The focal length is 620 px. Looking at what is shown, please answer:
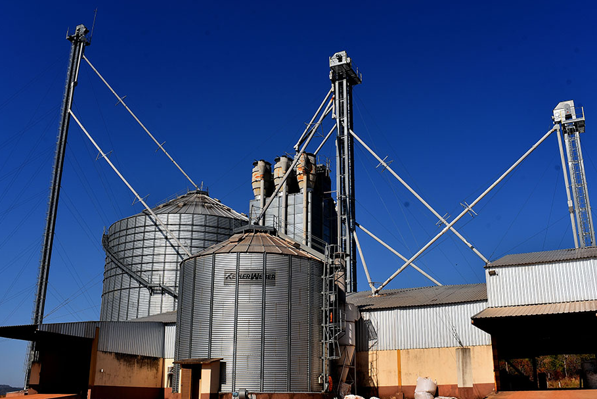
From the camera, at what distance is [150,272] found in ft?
210

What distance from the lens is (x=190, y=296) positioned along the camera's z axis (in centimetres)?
4116

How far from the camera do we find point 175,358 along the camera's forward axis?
41.3 metres

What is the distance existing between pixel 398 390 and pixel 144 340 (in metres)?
20.0

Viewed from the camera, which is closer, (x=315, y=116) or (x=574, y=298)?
(x=574, y=298)

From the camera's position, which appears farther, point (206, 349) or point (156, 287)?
point (156, 287)

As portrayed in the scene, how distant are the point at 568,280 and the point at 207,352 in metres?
22.9

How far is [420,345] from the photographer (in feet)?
139

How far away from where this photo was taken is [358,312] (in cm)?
4532

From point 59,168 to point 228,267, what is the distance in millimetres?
26907

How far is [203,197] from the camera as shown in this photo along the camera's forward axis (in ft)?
238

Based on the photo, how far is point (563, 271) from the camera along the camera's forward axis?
3857 centimetres

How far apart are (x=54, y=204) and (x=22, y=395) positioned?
17830 mm

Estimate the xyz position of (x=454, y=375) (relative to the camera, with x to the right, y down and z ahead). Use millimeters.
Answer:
(10226, 11565, 40668)

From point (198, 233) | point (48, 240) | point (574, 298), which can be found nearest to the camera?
point (574, 298)

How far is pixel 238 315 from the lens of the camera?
39.0 m

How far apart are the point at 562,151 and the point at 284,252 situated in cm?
2495

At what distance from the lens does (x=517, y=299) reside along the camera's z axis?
129ft

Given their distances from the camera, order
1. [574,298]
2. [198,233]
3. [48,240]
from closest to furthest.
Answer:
[574,298], [48,240], [198,233]

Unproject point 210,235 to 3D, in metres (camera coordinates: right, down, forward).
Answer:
(-9.47, 3.89, 66.62)

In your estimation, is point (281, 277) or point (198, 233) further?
point (198, 233)

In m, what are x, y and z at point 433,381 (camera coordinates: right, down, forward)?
(8.94, 12.02, 40.90)

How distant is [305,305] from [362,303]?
333 inches
